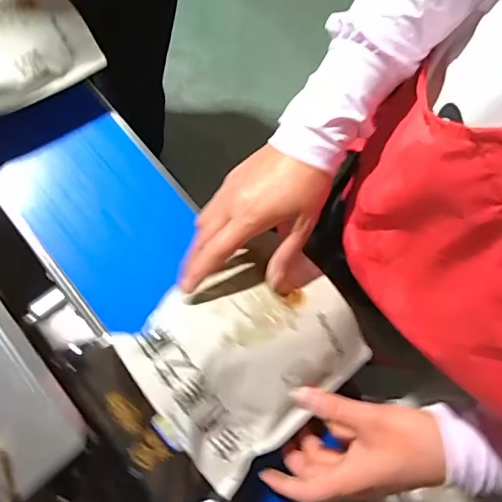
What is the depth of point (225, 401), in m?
0.372
